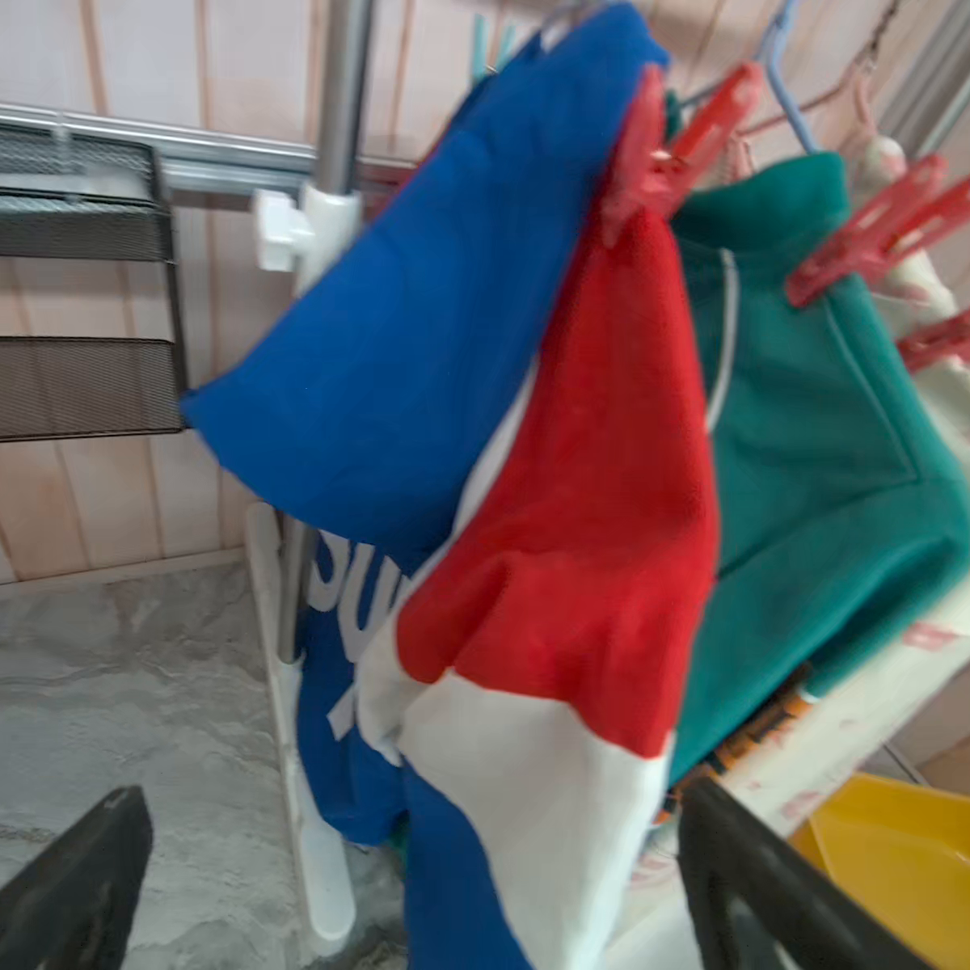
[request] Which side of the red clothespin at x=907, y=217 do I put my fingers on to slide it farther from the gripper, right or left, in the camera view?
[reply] Left.
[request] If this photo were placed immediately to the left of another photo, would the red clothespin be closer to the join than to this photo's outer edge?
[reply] Yes.
